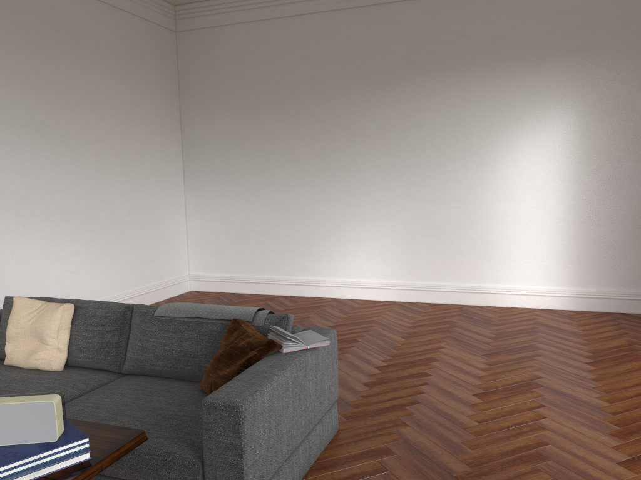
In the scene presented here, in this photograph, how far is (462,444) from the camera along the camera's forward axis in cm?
322

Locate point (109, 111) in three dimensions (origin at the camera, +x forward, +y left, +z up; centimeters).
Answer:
(652, 247, 165)

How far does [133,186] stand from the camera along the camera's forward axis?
694 cm

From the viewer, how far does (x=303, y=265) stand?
748 cm

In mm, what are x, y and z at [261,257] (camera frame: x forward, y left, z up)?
(7686, 819, -71)

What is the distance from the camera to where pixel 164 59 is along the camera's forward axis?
747cm

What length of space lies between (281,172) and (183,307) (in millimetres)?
4248

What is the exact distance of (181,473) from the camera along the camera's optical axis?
94.0 inches

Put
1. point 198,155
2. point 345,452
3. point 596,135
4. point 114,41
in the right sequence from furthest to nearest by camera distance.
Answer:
point 198,155 > point 114,41 > point 596,135 > point 345,452

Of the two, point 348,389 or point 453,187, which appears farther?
point 453,187

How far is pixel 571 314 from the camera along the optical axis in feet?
20.4

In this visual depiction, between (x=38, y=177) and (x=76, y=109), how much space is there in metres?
0.94

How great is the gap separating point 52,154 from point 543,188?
5351mm

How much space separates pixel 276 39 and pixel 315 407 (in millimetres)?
5535

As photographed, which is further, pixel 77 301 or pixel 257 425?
pixel 77 301

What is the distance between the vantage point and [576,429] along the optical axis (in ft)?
11.1

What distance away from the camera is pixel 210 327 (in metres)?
3.31

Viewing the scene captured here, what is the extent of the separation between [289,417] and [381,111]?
4.95 m

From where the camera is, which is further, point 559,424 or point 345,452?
point 559,424

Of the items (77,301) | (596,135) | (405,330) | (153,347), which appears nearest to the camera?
(153,347)

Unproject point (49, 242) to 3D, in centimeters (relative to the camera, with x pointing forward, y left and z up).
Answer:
(572, 280, 10)

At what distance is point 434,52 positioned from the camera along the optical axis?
6.56 meters

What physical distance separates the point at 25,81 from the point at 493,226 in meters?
5.24
